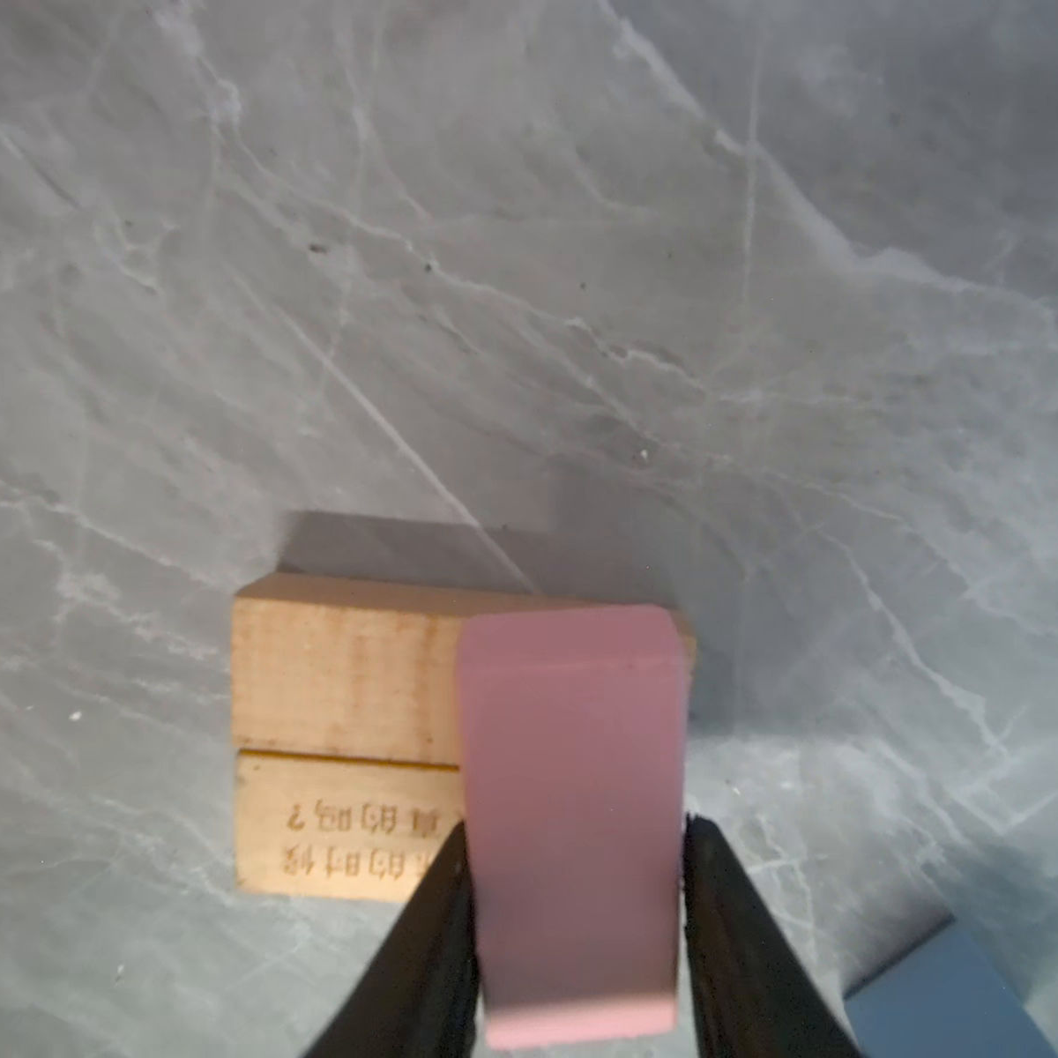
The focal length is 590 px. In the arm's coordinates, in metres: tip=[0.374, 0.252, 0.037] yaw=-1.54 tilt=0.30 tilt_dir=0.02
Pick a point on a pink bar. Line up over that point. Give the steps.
Pink bar: at (570, 778)
Going straight down, the gripper lands at: (578, 852)
Error right in the picture ~ 0.000 m
Error up in the picture ~ 0.020 m
Picture right, in the arm's axes = (cos(yaw), sin(yaw)) = (cos(-1.54), sin(-1.54)) = (0.031, -1.000)
Picture up, in the arm's axes = (-sin(yaw), cos(yaw)) = (1.000, 0.031)
Move = error right * picture right + error up * picture up = 0.000 * (0.031, -1.000) + 0.020 * (1.000, 0.031) = (0.020, 0.001) m
New position = tip + move = (0.374, 0.252) + (0.020, 0.001) = (0.394, 0.253) m
Length of the move = sqrt(0.020**2 + 0.001**2) = 0.02002 m
Lined up before moving (within 0.02 m)? 0.02002 >= 0.02, so no
